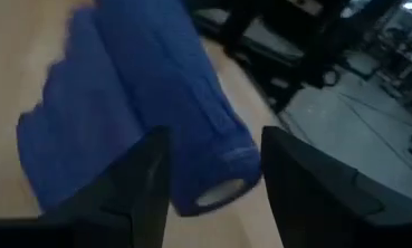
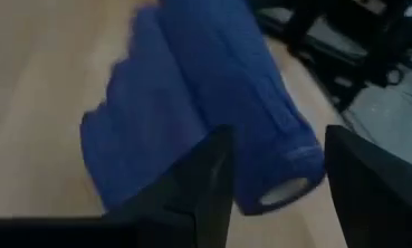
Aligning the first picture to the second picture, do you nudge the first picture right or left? right
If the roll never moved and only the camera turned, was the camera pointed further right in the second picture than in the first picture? no
